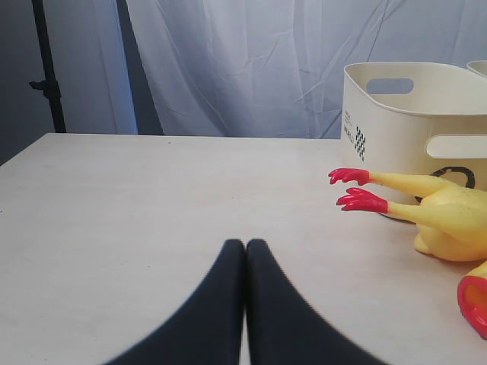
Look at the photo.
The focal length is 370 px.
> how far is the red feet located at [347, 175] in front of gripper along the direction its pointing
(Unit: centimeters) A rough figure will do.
about 26 cm
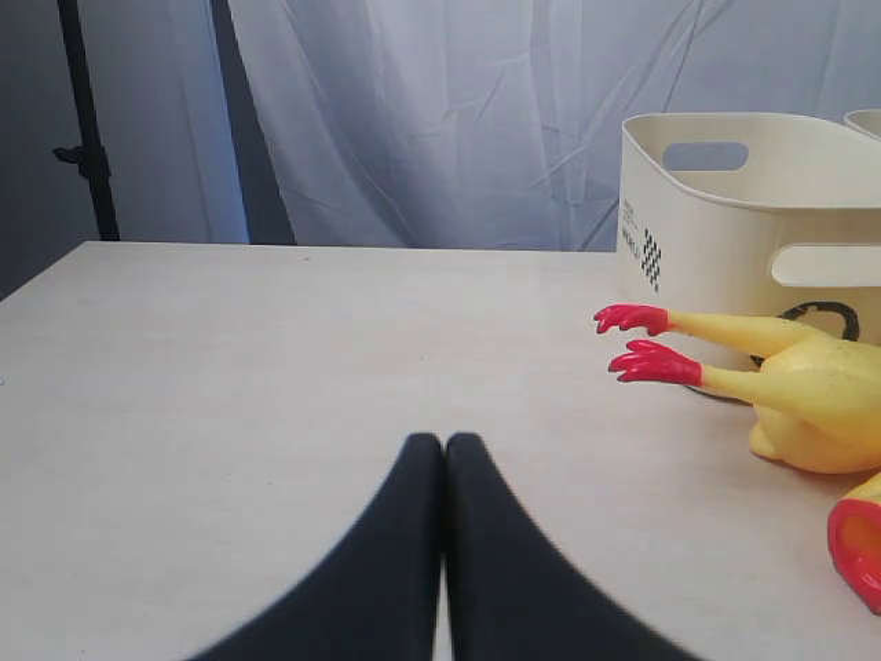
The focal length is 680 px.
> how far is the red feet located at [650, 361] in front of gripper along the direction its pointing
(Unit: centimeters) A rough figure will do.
about 22 cm
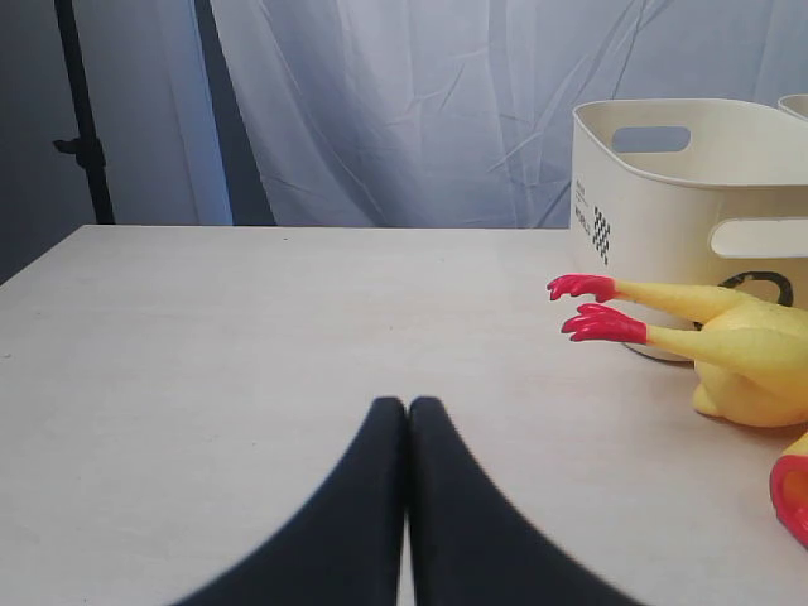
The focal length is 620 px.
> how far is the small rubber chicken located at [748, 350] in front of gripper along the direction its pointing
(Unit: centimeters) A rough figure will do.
about 22 cm
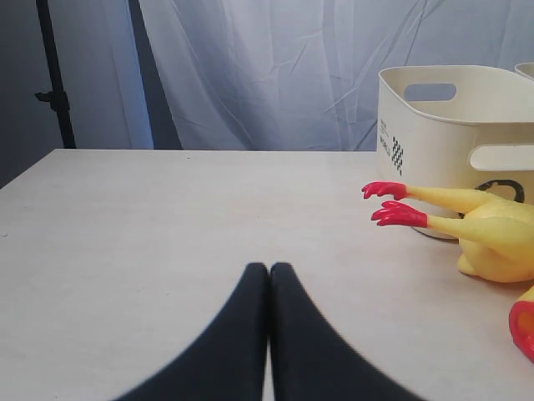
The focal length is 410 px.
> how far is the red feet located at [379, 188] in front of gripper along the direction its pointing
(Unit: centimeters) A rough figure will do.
about 26 cm
